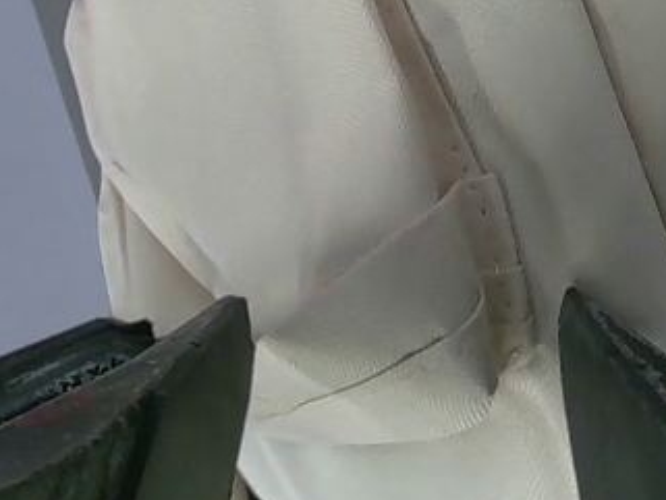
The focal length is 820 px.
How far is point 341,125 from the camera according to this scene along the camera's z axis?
15.3cm

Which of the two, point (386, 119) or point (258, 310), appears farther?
point (258, 310)

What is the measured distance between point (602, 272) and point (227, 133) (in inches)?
3.44

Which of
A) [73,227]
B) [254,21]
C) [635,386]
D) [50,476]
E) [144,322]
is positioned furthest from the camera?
[73,227]

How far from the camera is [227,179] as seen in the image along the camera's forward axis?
185mm

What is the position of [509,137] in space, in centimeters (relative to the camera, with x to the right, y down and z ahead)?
(3.2, -2.0, 14.2)

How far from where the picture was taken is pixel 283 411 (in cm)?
18.5

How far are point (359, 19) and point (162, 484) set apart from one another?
8.5 centimetres

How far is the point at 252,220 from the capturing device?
0.594 ft

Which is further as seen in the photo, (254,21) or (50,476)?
(254,21)

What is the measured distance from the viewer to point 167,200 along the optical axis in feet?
0.696

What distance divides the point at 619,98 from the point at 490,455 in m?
0.081

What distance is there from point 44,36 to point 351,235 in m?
0.758

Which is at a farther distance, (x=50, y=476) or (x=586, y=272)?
(x=586, y=272)

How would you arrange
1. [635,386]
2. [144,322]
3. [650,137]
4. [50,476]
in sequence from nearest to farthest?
[50,476], [635,386], [650,137], [144,322]

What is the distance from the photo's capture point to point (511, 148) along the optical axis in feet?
0.469

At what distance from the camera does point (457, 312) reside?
0.144 m

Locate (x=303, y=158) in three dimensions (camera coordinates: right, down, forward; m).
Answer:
(-0.006, -0.018, 0.164)

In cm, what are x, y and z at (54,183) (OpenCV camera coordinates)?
(-28.1, -6.9, 86.1)

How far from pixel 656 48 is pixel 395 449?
0.112m

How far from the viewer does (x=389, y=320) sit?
0.148 meters

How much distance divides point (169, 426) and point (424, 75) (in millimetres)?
78

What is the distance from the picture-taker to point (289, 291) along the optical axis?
0.178 metres
